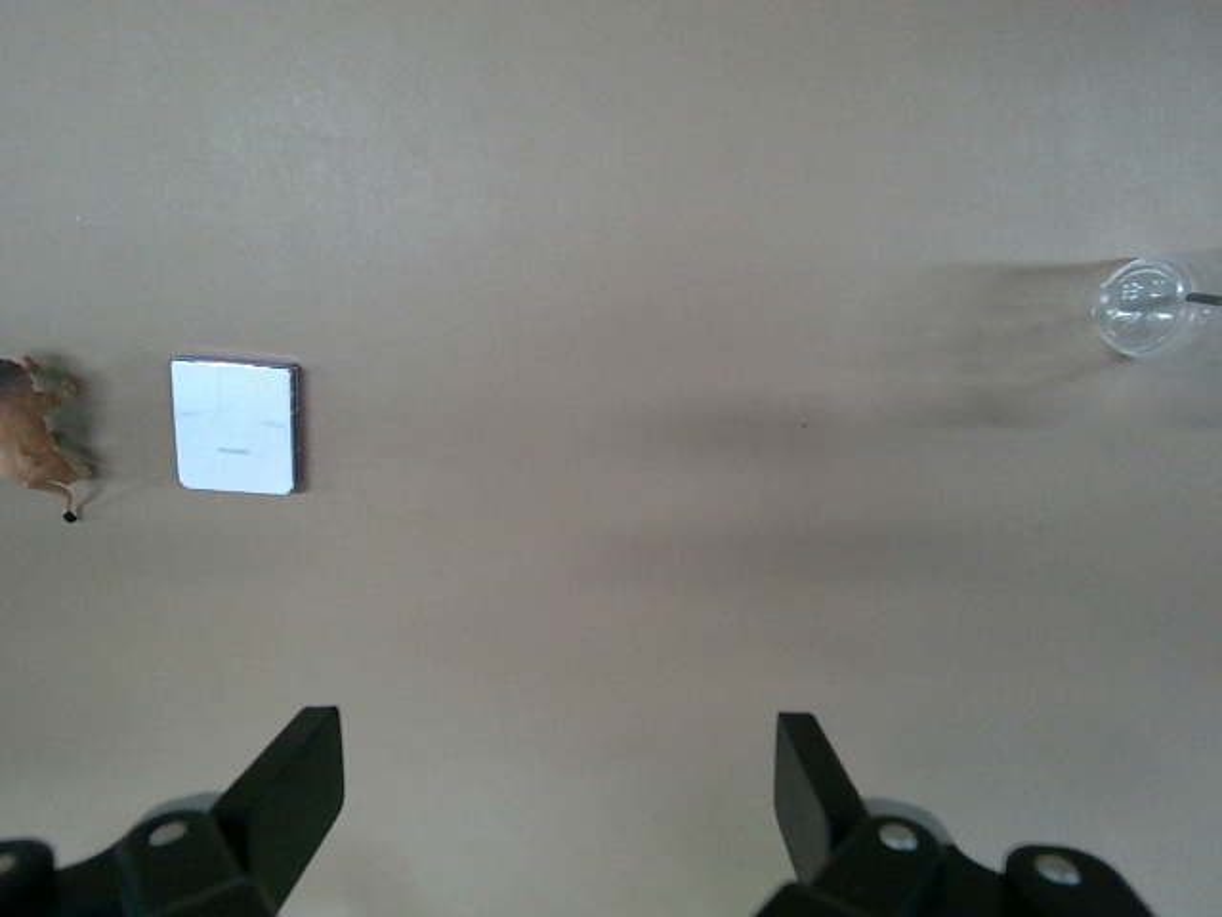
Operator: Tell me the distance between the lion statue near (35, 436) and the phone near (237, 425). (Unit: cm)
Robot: ~12.1 cm
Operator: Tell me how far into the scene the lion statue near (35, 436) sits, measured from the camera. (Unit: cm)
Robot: ~45.6 cm
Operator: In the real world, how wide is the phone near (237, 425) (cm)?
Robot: ~7.8 cm
